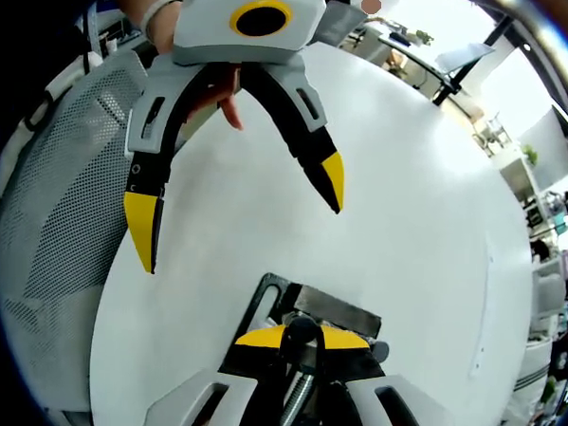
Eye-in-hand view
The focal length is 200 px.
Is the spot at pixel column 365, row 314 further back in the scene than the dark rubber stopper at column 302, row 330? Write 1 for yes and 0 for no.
1
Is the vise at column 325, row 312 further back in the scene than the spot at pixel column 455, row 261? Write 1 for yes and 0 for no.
0
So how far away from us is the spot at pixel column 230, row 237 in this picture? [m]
0.196 m
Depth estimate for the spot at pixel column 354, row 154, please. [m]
0.270 m
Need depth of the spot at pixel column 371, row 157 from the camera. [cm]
27.7 cm
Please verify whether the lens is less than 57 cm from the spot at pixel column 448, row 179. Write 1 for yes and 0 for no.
1
